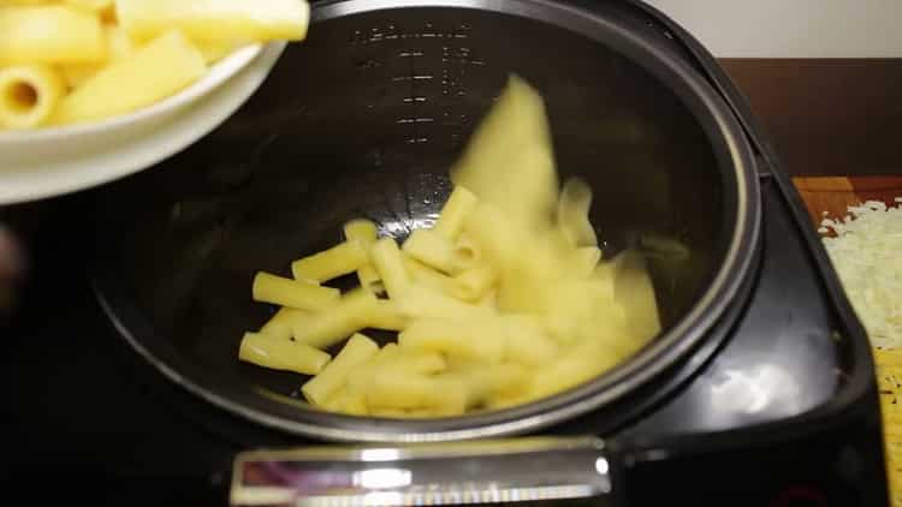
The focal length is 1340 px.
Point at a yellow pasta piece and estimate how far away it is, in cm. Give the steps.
Pixel: (135, 81)
Opposite edges: (55, 118), (199, 52)
Size in the image = sqrt((199 - 55)**2 + (118 - 52)**2) = 158 px
Actual size ~ 4.3 cm
Depth = focal length * actual size / size in the image = 1340 * 4.3 / 158 = 36.5 cm
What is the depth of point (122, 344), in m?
0.37
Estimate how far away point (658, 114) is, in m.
0.44
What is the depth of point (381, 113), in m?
0.49
